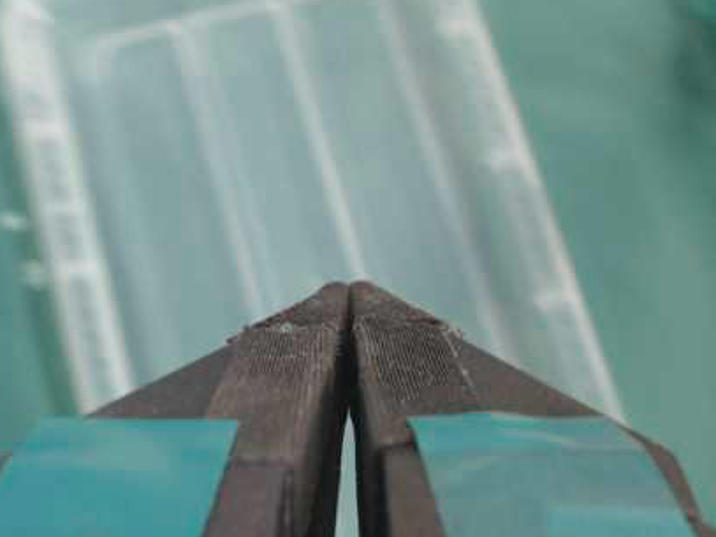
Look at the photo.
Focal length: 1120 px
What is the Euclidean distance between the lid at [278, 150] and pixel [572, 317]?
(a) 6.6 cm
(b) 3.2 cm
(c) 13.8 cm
c
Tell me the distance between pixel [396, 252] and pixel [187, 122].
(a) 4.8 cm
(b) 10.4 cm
b
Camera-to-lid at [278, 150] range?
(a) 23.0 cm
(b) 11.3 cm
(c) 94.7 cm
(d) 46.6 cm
d
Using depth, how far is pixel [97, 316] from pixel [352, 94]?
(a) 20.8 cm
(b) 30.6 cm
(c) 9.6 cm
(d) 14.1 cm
d
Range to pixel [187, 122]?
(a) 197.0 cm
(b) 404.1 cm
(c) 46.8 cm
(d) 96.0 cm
c
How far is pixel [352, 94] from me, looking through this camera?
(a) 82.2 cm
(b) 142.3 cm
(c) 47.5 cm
c
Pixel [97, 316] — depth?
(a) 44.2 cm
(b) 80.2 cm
a
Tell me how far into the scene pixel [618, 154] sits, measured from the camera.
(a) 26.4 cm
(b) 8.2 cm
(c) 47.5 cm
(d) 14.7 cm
c
